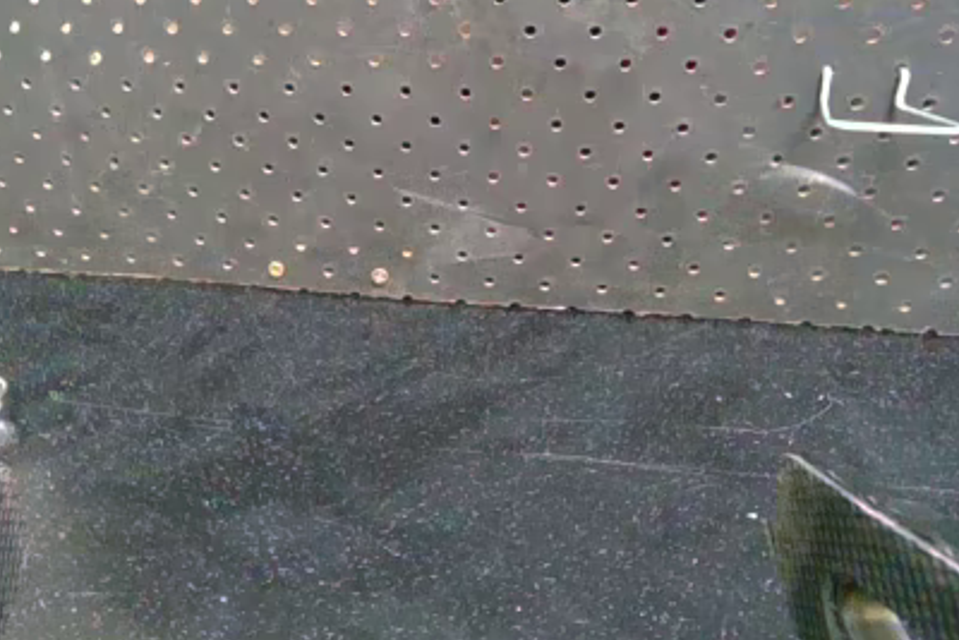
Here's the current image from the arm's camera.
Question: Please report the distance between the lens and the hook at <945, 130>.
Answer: around 30.0 cm

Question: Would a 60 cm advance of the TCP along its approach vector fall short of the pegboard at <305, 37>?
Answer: no

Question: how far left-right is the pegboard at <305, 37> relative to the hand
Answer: left 4.8 cm

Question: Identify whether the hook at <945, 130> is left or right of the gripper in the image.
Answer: right

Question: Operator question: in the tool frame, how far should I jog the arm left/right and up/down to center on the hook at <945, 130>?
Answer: right 20.6 cm / down 2.8 cm

